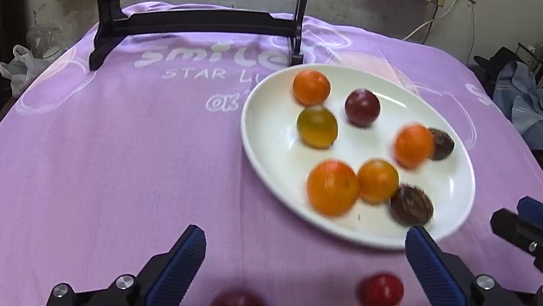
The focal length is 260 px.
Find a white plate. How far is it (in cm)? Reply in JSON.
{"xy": [279, 156], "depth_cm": 24.1}
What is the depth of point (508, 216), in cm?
12.3
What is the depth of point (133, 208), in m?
0.180
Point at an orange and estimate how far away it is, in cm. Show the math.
Position in the image: (333, 181)
Opposite edges: (313, 169), (351, 207)
Size in the image = √((351 − 313)² + (207 − 169)²) = 54 px
Physical size ≈ 4.1 cm
Distance = focal length × physical size / size in the image = 260 × 4.1 / 54 = 19.7 cm
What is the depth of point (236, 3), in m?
0.874
